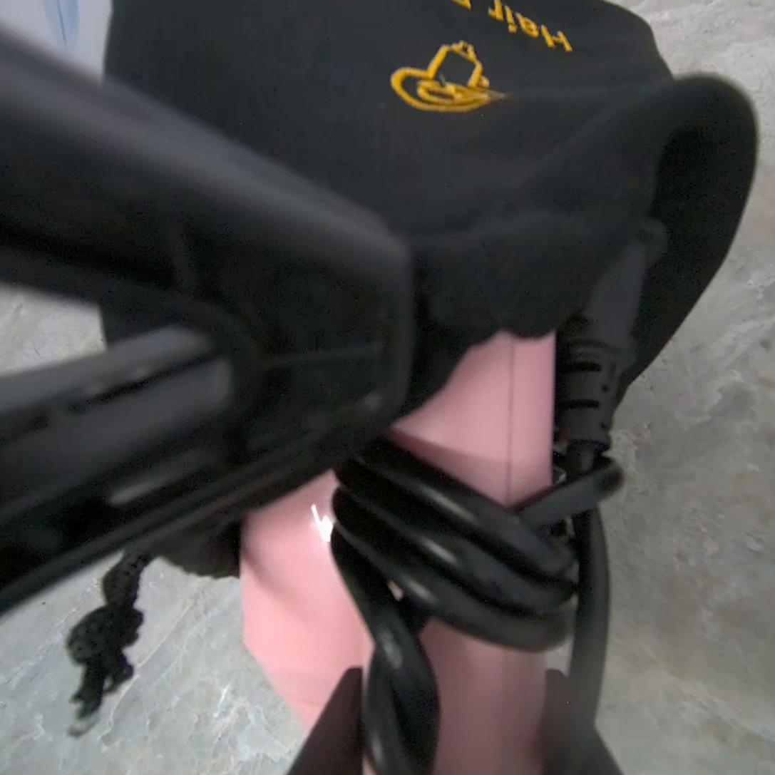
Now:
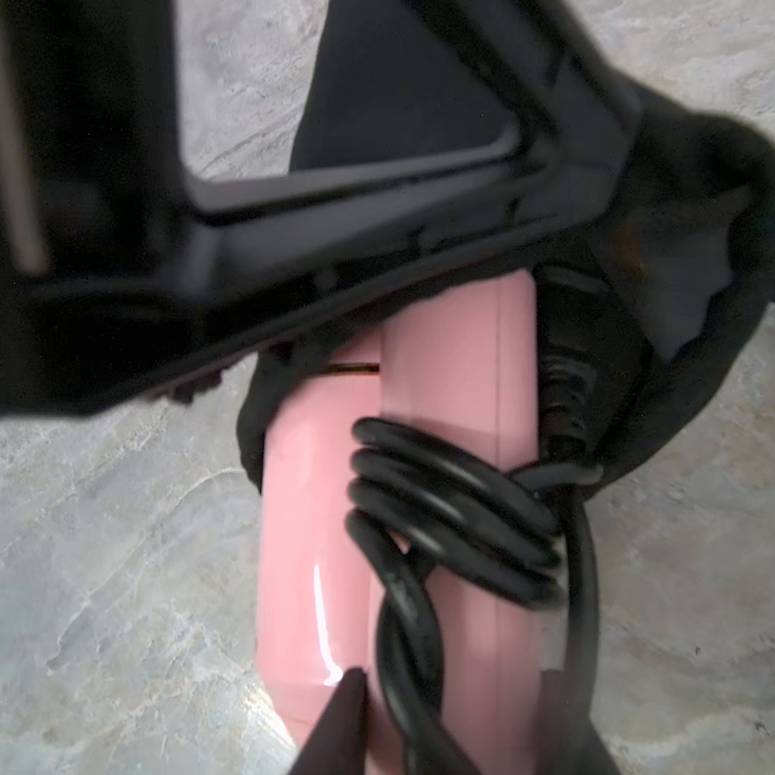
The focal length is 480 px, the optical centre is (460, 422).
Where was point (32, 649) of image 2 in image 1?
[88, 727]
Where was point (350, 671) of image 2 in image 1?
moved
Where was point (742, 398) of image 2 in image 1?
out of view
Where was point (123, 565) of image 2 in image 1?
[169, 637]
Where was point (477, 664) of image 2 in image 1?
moved
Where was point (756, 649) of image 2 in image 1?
out of view
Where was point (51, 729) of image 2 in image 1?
out of view
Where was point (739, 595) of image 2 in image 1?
out of view
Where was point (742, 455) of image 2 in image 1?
out of view
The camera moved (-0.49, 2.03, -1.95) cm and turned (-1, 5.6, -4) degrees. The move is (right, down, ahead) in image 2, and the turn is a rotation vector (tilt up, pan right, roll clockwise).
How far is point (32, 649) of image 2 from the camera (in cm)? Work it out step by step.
Match in image 1: (88, 727)
Lens distortion: small, but non-square pixels can throw off triangulation
Depth ≈ 26.9 cm
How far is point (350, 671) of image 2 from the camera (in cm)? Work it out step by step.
Match in image 1: it moved, so can't triangulate
Depth ≈ 8.9 cm
